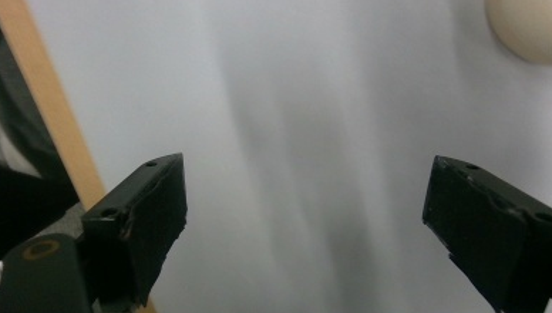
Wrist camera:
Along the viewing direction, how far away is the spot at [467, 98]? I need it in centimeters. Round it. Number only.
14
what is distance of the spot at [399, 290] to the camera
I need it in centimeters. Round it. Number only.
17
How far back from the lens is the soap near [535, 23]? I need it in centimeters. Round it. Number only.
11
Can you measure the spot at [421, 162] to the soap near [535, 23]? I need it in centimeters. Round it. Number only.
7
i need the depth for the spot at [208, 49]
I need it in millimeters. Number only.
141
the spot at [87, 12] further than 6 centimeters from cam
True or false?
True
